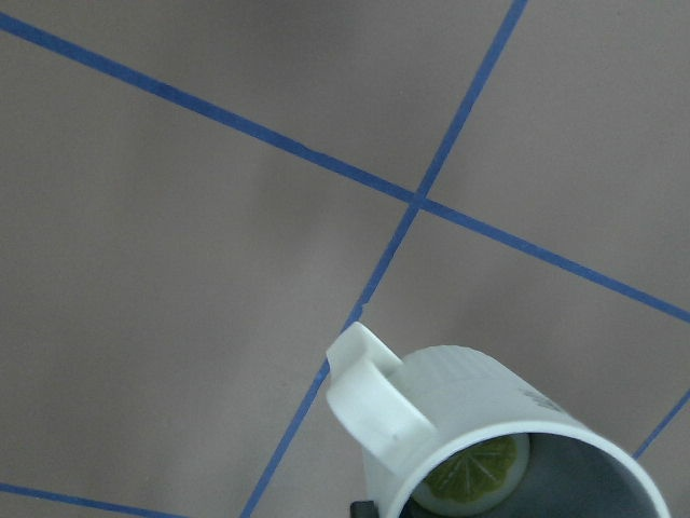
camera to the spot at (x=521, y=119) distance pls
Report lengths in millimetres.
Approx. 387 millimetres
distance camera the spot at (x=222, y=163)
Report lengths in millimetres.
Approx. 366 millimetres
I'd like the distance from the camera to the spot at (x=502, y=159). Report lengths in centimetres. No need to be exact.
Approx. 40 centimetres
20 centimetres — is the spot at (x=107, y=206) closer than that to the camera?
No
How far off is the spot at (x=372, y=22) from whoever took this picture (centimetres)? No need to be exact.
Approx. 34 centimetres
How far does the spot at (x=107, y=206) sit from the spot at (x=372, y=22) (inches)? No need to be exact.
Approx. 9 inches
